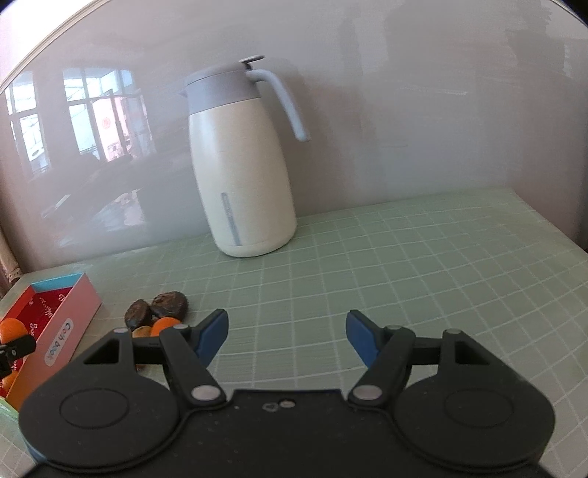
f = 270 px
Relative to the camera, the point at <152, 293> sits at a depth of 35.5 cm.
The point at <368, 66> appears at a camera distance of 36.3 cm.
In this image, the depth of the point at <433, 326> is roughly 22.4 cm.
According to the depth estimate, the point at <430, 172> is 44.9 cm from the camera.
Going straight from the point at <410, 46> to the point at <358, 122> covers 17.8 cm.
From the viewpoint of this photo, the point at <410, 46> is 33.6 cm away.
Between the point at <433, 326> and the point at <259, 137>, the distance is 29.0 cm.
